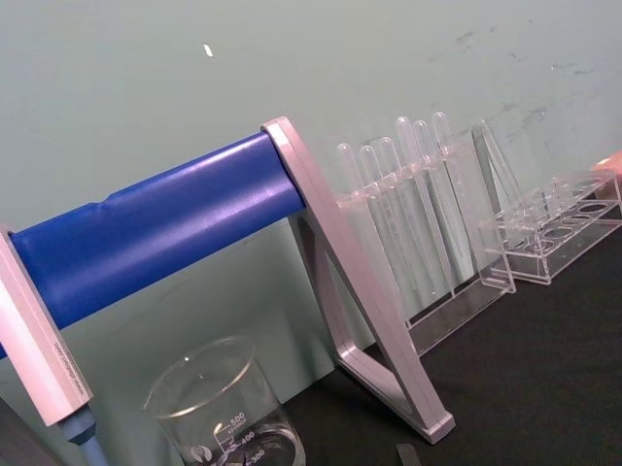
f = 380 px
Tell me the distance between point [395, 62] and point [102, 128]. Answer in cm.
38.1 cm
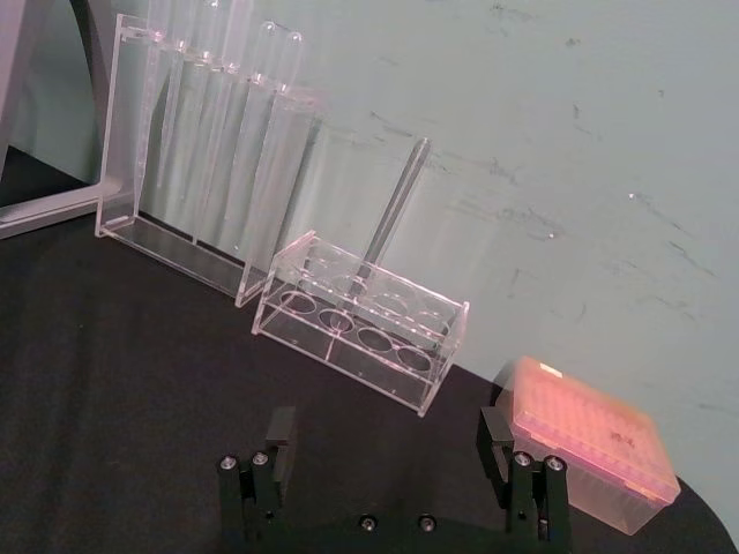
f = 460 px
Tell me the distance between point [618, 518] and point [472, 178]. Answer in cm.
27.9 cm
